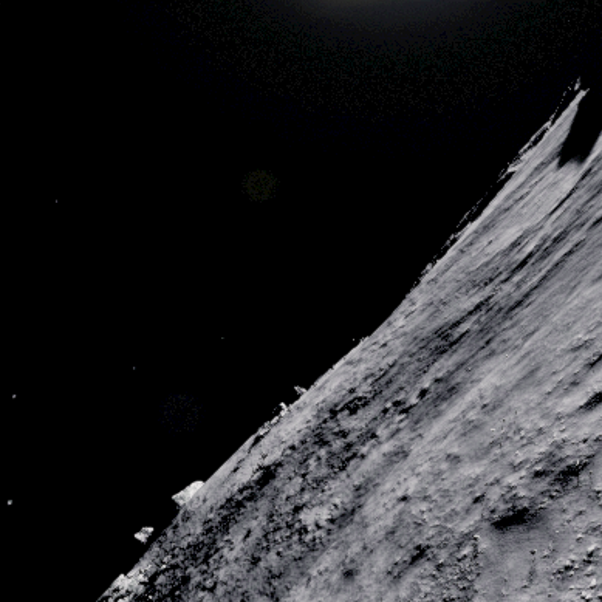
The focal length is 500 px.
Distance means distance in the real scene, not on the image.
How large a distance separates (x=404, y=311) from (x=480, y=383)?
26768mm

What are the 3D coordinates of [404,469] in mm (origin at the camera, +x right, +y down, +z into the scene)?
(2579, 4369, 13597)

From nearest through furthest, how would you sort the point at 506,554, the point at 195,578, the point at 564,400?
1. the point at 506,554
2. the point at 564,400
3. the point at 195,578

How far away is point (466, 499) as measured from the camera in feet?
27.9

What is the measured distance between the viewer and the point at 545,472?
6963mm

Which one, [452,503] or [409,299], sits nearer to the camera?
[452,503]

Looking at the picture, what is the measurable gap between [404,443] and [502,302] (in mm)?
5742

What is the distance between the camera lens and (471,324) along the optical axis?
792 inches

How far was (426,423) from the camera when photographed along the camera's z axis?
50.5 ft

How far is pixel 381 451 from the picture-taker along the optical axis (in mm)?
17703

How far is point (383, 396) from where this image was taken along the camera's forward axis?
2448 centimetres

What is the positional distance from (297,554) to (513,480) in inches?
476

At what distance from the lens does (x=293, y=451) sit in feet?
111

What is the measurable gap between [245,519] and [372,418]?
1319cm

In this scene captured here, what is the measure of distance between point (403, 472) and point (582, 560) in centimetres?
857

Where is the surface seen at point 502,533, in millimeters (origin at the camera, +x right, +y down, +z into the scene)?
(2452, 2902, 6786)

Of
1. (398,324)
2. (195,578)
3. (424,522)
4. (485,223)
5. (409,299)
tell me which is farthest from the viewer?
(409,299)

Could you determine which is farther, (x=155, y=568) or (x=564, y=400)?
(x=155, y=568)

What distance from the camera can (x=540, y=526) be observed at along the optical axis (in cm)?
616

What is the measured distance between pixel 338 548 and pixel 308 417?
26.0 m

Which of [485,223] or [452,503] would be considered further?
[485,223]

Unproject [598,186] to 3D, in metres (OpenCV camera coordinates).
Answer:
(9.05, -3.59, 16.89)

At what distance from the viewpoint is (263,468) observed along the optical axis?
4034cm
